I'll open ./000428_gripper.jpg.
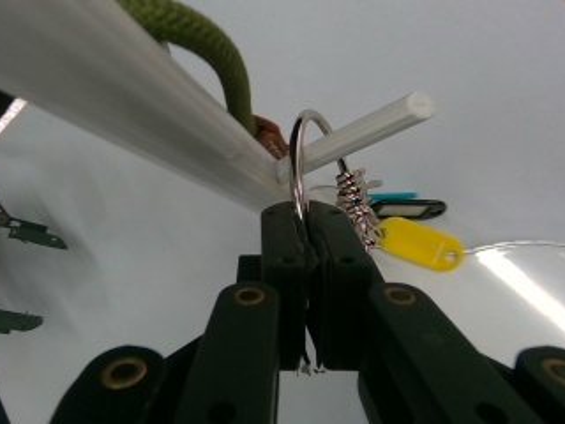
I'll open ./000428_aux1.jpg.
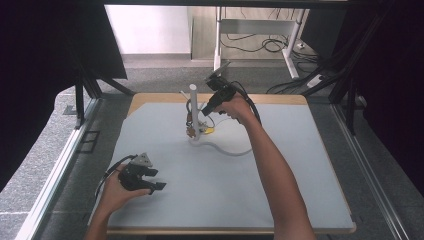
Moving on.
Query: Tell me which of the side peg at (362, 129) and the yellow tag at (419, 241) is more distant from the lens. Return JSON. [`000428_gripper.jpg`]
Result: {"answer": "yellow tag"}
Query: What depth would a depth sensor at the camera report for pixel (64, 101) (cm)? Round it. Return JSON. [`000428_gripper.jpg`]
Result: {"answer_cm": 5}
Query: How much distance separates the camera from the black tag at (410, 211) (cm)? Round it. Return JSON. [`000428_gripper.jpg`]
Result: {"answer_cm": 24}
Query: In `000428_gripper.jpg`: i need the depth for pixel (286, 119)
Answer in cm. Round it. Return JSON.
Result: {"answer_cm": 28}
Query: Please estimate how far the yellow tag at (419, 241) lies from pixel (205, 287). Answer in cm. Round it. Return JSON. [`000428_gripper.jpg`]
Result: {"answer_cm": 15}
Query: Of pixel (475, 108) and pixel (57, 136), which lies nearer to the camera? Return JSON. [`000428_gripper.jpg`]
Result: {"answer": "pixel (475, 108)"}
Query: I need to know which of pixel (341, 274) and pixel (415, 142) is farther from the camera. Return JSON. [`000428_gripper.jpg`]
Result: {"answer": "pixel (415, 142)"}
